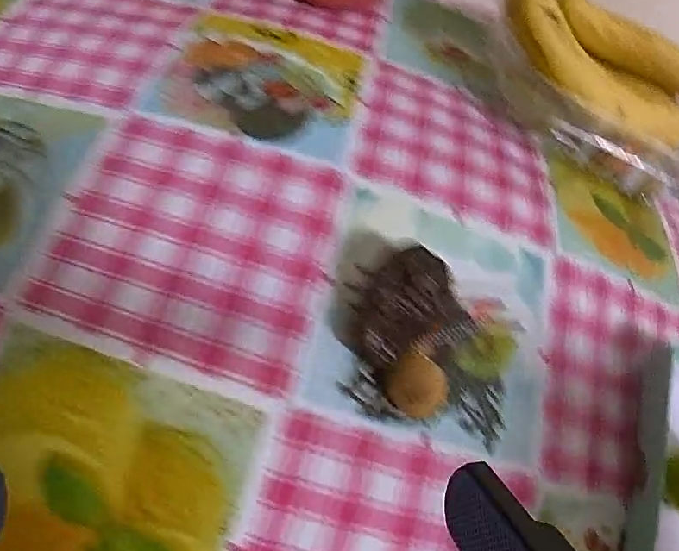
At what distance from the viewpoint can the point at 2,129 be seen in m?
0.234

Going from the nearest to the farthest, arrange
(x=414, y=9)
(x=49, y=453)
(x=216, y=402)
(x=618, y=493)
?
(x=49, y=453)
(x=216, y=402)
(x=618, y=493)
(x=414, y=9)

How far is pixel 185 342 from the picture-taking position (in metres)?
0.206

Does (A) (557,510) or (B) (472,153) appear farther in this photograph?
(B) (472,153)

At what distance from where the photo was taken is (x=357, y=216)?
26.0 cm

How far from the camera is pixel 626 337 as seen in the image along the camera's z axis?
27.3cm

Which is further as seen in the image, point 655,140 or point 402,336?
point 655,140

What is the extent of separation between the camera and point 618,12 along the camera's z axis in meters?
0.380

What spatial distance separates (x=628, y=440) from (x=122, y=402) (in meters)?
0.251

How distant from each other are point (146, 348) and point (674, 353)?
261 mm

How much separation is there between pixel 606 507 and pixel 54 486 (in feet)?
0.822

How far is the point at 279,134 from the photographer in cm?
27.3

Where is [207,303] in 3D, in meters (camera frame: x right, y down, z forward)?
(-0.055, 0.012, 0.218)

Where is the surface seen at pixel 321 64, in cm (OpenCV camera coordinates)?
(-0.7, -13.3, 31.6)

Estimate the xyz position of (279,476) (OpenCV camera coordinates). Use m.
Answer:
(-0.021, 0.076, 0.191)

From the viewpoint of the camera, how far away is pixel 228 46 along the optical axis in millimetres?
302

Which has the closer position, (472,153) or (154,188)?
(154,188)

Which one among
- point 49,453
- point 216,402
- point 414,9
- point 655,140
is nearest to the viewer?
point 49,453

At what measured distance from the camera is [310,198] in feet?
0.846

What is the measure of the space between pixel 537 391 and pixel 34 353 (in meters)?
0.228

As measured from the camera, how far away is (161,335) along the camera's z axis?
0.205 meters

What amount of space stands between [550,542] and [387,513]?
12.5 centimetres

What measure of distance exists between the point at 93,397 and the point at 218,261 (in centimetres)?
8.1
